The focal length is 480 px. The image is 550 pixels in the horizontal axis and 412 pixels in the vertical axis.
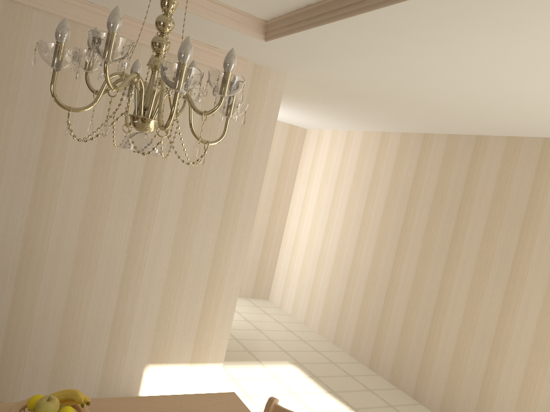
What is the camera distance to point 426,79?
9.36ft

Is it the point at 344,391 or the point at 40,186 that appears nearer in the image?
the point at 40,186

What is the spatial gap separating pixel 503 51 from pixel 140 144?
1.72m

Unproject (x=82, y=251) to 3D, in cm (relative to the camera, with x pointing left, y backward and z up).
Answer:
(124, -306, -29)

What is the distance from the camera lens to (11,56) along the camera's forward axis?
8.86ft

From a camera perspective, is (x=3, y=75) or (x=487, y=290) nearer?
(x=3, y=75)

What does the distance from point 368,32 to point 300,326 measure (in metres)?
4.29

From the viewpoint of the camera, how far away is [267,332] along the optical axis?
5385 millimetres

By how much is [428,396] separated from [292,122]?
3640mm

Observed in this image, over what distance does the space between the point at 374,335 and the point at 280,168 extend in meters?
2.66

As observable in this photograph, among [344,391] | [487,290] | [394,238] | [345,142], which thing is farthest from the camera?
[345,142]

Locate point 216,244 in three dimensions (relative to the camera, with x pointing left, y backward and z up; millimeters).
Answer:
(430, -3515, -287)

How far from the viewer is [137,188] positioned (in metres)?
3.17

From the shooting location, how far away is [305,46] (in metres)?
2.75

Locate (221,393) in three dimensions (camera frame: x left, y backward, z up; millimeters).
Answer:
(228, -2035, -802)

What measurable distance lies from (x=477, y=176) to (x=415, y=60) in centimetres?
204

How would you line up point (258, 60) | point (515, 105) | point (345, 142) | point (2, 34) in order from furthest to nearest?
point (345, 142) → point (258, 60) → point (515, 105) → point (2, 34)

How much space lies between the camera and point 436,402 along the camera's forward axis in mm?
4210

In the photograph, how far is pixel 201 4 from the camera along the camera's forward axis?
2.59 m

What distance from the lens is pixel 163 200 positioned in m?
3.27

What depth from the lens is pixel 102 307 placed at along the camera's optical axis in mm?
3177

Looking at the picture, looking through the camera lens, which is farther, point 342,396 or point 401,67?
point 342,396

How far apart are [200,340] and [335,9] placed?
250cm
